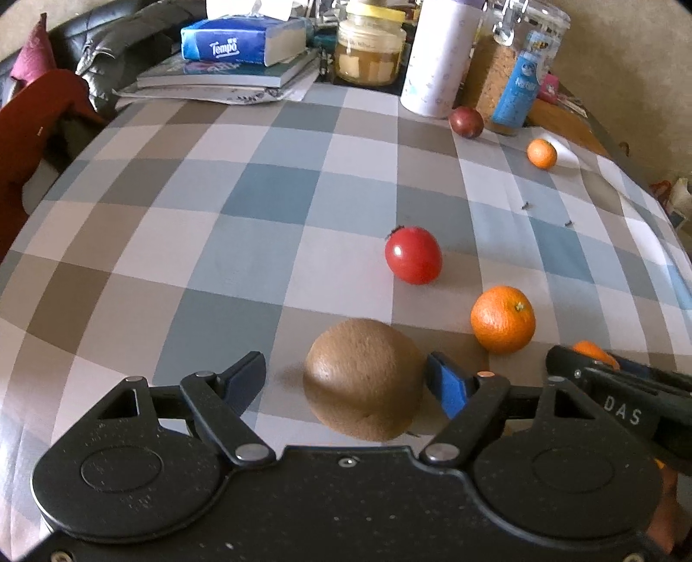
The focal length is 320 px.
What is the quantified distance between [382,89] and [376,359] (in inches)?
14.99

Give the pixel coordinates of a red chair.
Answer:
[39,126]

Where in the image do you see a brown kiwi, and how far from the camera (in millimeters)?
[366,396], 123 millimeters

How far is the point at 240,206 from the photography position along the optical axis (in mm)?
229

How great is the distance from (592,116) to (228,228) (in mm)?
862

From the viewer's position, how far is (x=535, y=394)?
8.6cm

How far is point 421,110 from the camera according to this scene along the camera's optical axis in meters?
0.340

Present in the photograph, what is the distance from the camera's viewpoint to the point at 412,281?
197 mm

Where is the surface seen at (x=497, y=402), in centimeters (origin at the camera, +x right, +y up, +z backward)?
(4.1, -3.3, -7.8)

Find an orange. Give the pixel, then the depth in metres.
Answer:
(502,319), 0.169 metres

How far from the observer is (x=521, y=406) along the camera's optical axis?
0.285 feet

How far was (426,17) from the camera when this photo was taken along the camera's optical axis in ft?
0.833

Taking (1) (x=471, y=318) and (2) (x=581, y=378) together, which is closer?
(2) (x=581, y=378)

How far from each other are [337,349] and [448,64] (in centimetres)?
33.2

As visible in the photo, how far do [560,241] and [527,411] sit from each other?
236 millimetres

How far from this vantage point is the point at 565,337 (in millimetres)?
199

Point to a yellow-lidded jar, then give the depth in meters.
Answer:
(370,49), 0.328 meters

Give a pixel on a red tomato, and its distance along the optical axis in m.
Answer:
(414, 255), 0.189 m

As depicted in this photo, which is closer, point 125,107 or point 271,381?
point 271,381

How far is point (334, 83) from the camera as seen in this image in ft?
1.224

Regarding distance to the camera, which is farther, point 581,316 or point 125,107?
point 125,107

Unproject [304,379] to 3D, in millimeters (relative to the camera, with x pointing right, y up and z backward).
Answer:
(-19, -42, -135)
